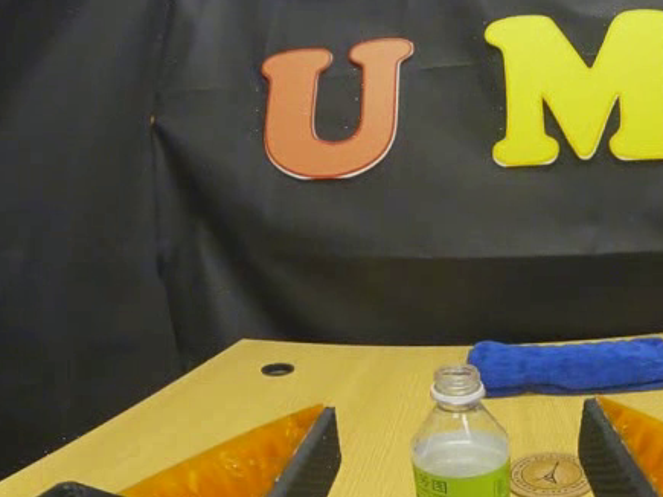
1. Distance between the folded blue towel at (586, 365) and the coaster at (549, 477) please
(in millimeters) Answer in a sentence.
The actual distance between the folded blue towel at (586, 365) and the coaster at (549, 477) is close to 254 mm.
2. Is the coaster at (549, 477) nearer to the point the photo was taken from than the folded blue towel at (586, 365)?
Yes.
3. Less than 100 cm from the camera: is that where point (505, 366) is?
Yes.
